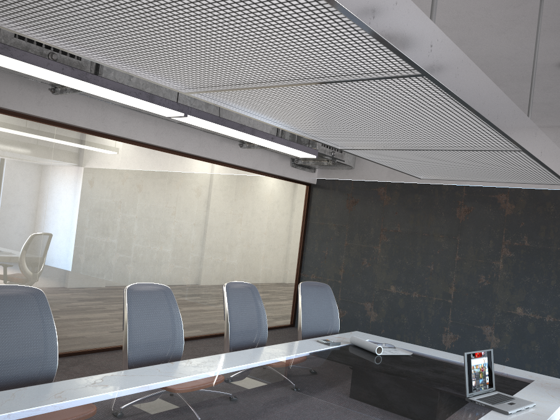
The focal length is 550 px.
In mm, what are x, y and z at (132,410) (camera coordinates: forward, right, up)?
(2456, -667, -905)

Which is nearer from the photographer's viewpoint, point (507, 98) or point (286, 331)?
point (507, 98)

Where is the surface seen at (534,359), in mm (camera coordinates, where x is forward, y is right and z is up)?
(7044, 3269, -1921)

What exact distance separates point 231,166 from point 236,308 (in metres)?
3.72

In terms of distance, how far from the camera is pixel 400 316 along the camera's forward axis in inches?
321

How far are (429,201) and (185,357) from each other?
13.6ft

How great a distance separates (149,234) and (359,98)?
4.50 metres

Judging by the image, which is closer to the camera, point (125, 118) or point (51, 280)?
point (51, 280)

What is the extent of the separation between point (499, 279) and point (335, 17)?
6.50 m

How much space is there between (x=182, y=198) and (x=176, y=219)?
0.91ft

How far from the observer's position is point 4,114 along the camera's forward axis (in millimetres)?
5142

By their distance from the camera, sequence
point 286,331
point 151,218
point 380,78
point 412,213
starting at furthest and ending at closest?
point 286,331, point 412,213, point 151,218, point 380,78

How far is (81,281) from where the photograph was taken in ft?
19.5

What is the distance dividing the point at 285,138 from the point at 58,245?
2.96 meters

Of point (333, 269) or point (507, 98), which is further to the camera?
point (333, 269)

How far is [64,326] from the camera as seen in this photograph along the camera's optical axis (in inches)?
228

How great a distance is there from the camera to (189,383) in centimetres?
296

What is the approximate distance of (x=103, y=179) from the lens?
19.9 feet

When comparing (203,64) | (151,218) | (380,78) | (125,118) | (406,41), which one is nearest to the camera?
(406,41)

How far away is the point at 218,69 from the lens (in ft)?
8.07

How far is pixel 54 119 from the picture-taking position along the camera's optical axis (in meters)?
5.42

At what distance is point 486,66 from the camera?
16.8ft

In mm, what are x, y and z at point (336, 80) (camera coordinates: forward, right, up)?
(2352, 240, 551)
